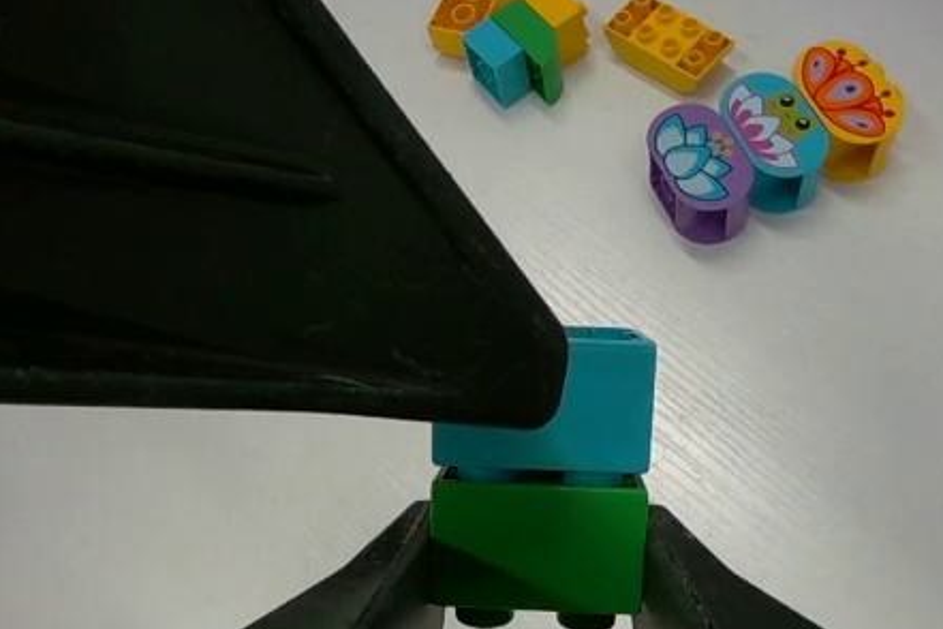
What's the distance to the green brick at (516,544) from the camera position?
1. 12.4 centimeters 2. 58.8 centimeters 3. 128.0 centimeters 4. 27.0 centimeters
1
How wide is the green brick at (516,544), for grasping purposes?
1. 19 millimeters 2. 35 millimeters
1
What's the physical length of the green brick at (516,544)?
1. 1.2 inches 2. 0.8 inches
1
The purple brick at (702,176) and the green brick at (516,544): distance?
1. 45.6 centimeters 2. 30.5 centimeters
2
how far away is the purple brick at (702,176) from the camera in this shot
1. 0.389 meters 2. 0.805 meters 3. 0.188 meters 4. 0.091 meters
1
